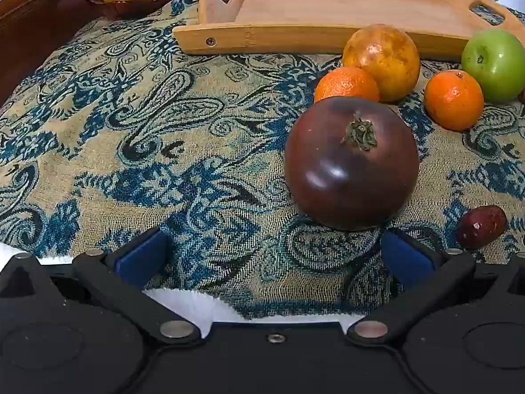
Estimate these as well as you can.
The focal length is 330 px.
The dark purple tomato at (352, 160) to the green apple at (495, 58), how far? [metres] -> 0.160
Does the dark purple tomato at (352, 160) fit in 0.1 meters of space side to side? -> yes
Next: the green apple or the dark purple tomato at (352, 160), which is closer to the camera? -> dark purple tomato
